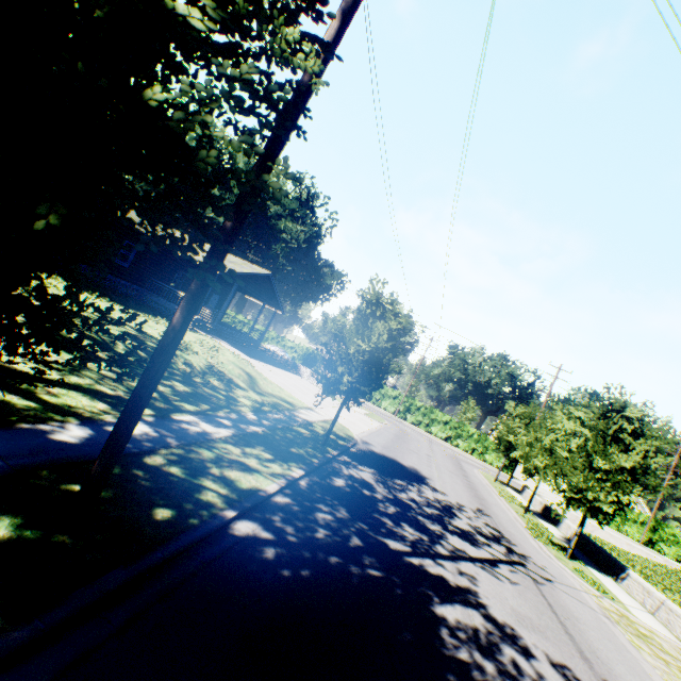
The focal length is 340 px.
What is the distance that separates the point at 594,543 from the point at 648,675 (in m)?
11.4

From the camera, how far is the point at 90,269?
3.43 metres

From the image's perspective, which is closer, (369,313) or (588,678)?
(588,678)

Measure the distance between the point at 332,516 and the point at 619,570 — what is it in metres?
15.1

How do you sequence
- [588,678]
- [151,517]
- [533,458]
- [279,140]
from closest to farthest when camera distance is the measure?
[279,140]
[151,517]
[588,678]
[533,458]

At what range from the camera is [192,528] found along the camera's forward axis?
4824 millimetres

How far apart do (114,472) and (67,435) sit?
3.81 ft

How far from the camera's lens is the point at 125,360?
3078 millimetres

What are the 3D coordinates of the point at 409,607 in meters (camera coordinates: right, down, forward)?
(1.15, 4.45, 5.69)

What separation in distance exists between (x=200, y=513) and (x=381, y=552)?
392 cm

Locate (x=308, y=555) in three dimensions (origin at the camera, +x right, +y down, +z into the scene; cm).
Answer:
(-55, 362, 573)

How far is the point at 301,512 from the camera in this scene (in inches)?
281

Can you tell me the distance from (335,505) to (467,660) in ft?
12.6

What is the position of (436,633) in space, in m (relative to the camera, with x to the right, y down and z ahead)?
(1.51, 4.61, 5.35)

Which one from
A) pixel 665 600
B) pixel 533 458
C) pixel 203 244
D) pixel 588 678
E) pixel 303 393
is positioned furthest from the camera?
pixel 303 393

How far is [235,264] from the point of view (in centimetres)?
2650

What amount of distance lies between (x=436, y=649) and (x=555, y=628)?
4616 mm

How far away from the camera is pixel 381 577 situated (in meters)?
6.16

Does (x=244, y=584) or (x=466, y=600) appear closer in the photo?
(x=244, y=584)

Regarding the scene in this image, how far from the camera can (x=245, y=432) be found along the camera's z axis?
995 cm

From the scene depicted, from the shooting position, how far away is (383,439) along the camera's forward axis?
21734 millimetres

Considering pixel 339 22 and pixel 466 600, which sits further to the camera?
pixel 466 600

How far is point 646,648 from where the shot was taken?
29.2 feet
